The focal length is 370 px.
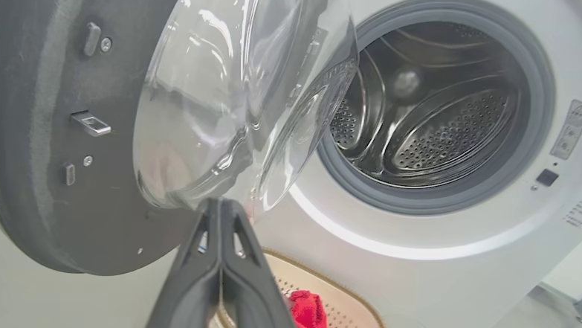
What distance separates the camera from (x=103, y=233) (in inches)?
10.30

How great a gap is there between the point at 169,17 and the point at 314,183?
46.8 centimetres

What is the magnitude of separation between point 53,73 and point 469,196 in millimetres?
582

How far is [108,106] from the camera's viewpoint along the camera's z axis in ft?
0.653

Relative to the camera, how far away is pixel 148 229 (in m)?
0.327

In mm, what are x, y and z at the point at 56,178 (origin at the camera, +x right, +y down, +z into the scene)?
(-132, 9, 189)

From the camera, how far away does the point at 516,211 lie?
592mm

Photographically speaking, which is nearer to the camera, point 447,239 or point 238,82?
point 238,82

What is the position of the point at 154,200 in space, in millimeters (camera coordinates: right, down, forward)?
(-116, 32, 301)

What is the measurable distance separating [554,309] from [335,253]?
1019 millimetres

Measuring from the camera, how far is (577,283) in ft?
4.006

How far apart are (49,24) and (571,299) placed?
153.5 centimetres

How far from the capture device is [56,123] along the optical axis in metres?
0.171

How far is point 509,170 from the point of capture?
1.871 ft

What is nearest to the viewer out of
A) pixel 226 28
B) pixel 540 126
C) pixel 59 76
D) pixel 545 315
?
pixel 59 76

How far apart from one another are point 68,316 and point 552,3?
78.1cm

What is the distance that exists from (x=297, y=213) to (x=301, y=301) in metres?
0.156

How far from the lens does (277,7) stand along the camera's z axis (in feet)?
0.870

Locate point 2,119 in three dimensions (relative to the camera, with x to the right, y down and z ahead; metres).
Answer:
(-0.142, -0.022, 0.160)

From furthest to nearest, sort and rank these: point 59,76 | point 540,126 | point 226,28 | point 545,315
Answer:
point 545,315 → point 540,126 → point 226,28 → point 59,76

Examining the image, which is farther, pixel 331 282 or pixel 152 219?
pixel 331 282

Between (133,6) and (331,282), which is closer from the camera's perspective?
(133,6)

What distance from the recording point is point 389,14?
0.524 m
